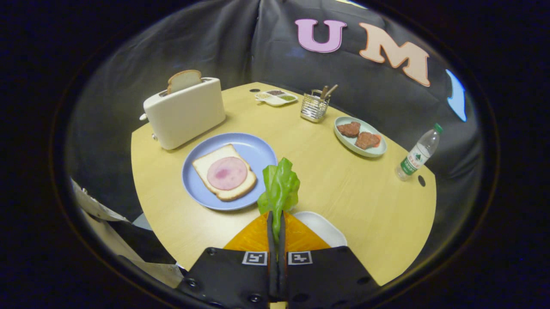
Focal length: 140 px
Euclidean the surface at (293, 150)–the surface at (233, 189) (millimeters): 197
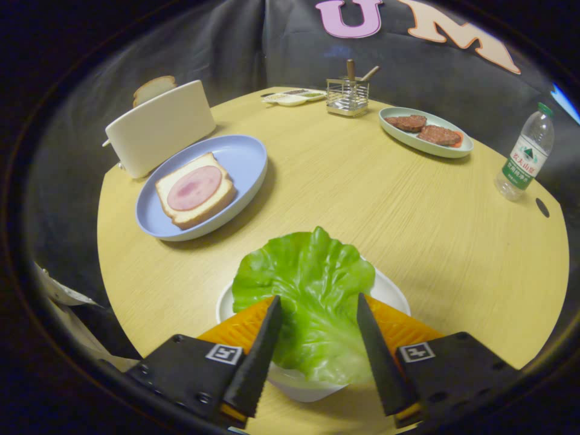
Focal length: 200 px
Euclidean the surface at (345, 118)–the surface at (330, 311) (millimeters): 422
